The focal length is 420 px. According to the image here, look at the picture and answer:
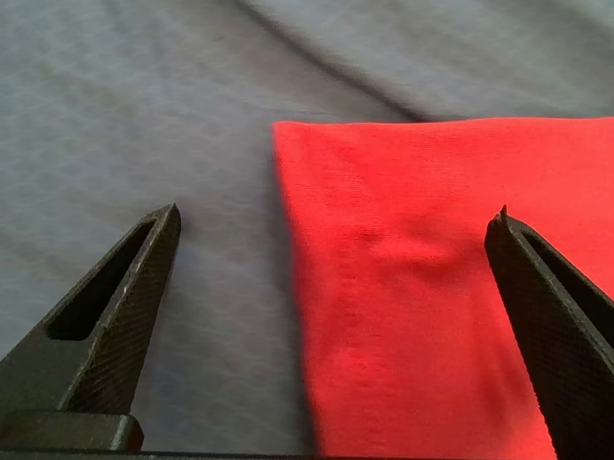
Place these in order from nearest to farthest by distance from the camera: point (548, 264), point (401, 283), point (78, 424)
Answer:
point (78, 424)
point (548, 264)
point (401, 283)

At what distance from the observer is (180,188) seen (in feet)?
0.418

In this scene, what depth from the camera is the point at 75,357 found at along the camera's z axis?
2.71 inches

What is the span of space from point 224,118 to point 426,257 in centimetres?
7.8

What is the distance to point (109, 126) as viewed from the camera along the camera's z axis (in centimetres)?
13.0

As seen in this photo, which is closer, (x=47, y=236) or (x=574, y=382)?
(x=574, y=382)

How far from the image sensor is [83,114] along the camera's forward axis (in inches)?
5.13

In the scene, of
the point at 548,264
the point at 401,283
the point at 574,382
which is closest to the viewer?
the point at 574,382

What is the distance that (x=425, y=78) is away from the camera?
156 millimetres

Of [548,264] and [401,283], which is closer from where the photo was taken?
[548,264]

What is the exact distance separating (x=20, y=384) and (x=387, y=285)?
90 mm

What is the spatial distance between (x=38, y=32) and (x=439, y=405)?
17.0cm

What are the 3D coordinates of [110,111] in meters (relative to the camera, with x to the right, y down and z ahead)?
(-0.063, -0.038, 0.132)

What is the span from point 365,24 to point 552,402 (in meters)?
0.138

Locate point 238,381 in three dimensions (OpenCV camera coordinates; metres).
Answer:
(-0.018, 0.041, 0.112)

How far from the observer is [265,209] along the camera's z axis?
130 millimetres

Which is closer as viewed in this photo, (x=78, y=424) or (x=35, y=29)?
(x=78, y=424)

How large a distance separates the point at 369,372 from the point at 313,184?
0.184 ft

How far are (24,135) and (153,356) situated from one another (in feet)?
0.256

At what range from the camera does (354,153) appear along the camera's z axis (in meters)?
0.130

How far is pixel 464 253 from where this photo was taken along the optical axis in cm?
12.8

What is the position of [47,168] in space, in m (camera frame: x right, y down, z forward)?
(-0.077, -0.018, 0.123)

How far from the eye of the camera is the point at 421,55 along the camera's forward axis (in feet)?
0.520
